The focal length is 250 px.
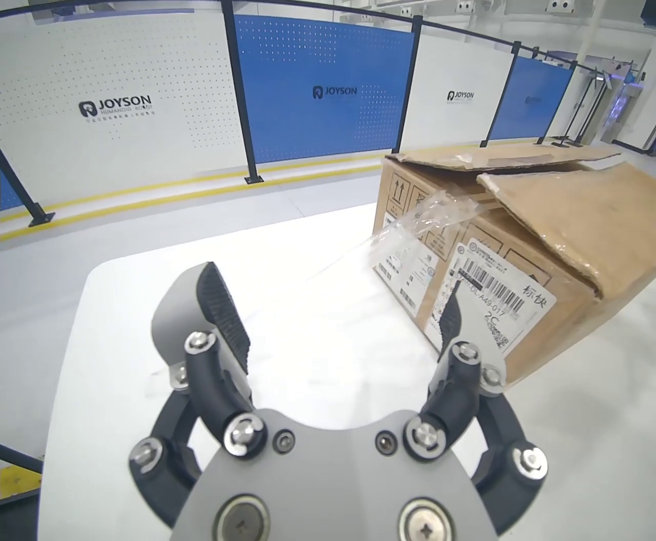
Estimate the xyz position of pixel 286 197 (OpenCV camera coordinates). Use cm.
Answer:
(-35.4, -56.7, 187.0)

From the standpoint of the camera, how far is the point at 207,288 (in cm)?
9.8

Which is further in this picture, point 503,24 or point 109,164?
point 503,24

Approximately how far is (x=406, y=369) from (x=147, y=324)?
1.023 feet

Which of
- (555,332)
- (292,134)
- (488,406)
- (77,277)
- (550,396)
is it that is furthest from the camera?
(292,134)

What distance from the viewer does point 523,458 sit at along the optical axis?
5.9 cm

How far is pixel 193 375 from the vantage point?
68 mm

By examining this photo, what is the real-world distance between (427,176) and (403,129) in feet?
8.67

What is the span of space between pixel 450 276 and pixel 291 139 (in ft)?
7.06

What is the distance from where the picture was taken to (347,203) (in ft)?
6.05

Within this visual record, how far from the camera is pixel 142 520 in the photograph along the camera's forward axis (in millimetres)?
163

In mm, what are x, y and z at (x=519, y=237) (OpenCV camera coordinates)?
(131, -23, 168)

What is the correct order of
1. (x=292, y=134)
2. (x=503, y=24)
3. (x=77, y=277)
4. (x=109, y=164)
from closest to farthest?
(x=77, y=277), (x=109, y=164), (x=292, y=134), (x=503, y=24)

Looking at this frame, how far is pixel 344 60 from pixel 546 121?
3387 millimetres

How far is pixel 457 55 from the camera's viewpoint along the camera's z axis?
7.000ft

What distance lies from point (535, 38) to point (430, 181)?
212.25 inches

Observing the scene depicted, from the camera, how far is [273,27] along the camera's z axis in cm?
149.0

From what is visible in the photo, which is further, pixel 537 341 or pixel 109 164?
pixel 109 164

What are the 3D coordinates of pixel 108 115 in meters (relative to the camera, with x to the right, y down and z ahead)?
(-1.376, -0.955, 1.384)

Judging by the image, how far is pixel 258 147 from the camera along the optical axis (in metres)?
1.94

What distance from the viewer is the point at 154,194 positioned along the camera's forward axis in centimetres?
176.0

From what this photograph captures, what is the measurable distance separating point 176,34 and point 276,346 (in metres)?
1.97

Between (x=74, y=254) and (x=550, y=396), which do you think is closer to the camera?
(x=550, y=396)
